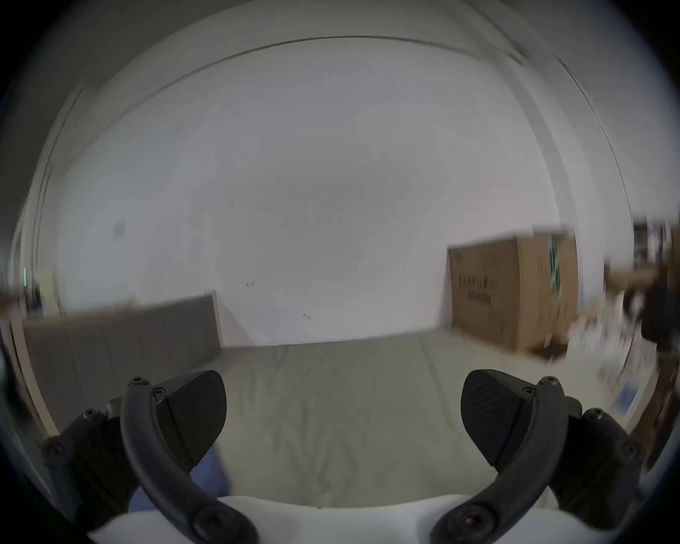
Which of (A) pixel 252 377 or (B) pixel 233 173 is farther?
(B) pixel 233 173

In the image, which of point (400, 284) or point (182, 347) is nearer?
point (182, 347)

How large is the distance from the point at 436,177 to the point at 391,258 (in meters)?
0.631

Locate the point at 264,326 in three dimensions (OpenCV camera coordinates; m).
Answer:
(-0.475, 0.343, 1.256)

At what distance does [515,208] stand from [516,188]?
7.21 inches

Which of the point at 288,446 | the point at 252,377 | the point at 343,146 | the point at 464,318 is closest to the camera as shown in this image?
the point at 288,446

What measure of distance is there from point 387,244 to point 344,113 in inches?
37.22

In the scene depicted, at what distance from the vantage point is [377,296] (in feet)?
4.149

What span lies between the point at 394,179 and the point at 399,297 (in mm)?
737

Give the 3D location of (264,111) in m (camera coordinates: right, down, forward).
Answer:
(-0.541, -1.140, 1.176)

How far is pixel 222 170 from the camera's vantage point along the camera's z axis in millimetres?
1197

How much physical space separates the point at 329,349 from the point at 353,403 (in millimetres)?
429

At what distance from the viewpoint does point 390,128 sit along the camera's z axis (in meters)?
1.206

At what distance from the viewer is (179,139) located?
45.73 inches

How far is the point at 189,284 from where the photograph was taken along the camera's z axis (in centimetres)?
122.9

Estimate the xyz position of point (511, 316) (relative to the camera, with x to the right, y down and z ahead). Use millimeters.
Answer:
(725, 189, 703)

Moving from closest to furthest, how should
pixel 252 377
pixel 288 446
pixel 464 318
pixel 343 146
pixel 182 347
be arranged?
pixel 288 446 < pixel 252 377 < pixel 182 347 < pixel 464 318 < pixel 343 146

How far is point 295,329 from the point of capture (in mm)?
1262

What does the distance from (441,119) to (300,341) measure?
6.030ft

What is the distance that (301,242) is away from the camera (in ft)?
4.066

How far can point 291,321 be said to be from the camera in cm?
125.9

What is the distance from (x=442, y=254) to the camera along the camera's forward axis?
126.1cm

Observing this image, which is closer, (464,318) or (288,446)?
(288,446)
